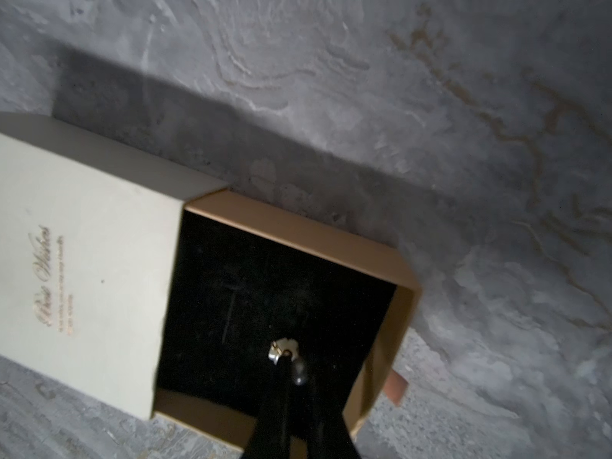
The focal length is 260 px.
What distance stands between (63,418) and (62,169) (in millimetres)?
182

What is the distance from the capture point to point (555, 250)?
0.097 m

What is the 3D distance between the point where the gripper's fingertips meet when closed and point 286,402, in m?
0.028

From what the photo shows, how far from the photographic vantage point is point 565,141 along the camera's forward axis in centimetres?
8.7

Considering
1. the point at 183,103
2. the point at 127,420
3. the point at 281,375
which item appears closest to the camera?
the point at 281,375

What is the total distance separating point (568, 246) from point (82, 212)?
172mm

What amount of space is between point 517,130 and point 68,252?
16.2 centimetres

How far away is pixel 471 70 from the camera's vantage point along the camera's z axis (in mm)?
86

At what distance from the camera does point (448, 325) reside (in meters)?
0.111

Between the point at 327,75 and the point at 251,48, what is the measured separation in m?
0.030

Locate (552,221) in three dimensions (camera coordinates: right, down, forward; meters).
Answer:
(0.089, -0.003, 0.094)

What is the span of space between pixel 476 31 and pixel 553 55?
0.081ft

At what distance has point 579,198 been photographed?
9.1 cm

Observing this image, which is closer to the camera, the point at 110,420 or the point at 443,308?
the point at 443,308

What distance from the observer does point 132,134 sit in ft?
0.357

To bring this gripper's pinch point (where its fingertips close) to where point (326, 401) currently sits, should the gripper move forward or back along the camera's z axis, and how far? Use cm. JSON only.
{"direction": "back", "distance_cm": 2.4}

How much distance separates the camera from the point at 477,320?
0.108m

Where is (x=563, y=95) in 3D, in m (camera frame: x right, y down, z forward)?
(0.084, -0.040, 0.084)

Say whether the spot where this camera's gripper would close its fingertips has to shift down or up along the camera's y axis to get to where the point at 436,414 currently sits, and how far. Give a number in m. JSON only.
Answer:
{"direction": "down", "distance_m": 0.033}

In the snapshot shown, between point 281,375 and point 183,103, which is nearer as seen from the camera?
point 281,375

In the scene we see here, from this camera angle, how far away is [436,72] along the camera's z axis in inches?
3.43

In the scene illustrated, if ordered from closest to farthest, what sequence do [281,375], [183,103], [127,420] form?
[281,375] → [183,103] → [127,420]

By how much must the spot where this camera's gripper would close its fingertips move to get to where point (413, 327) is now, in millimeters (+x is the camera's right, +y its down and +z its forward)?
(48, -9, 17)

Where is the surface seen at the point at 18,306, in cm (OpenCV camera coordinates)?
(-11.5, 2.9, 10.0)

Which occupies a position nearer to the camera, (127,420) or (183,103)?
(183,103)

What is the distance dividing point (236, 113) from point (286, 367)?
8.9cm

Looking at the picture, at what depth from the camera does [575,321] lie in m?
0.103
